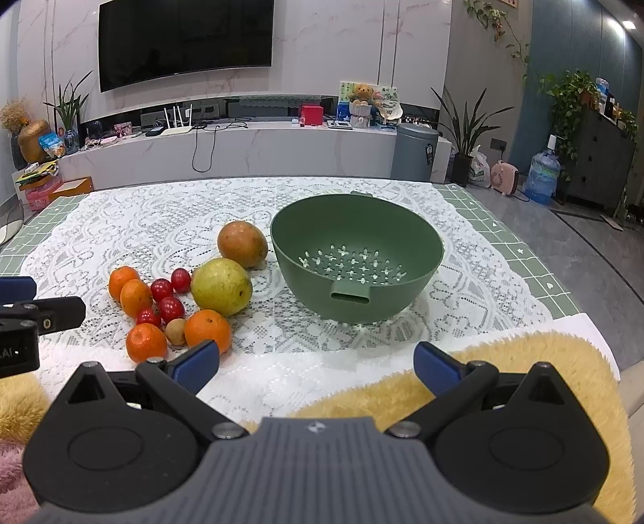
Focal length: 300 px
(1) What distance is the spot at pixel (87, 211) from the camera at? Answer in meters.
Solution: 0.540 meters
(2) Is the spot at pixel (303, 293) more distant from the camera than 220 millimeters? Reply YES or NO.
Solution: YES
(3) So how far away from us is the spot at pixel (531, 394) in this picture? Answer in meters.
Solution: 0.064 meters
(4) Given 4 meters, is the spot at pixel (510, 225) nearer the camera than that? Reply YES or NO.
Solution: YES
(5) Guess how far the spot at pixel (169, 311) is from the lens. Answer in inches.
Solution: 11.8 inches
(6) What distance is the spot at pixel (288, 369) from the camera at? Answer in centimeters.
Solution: 28.1 centimeters
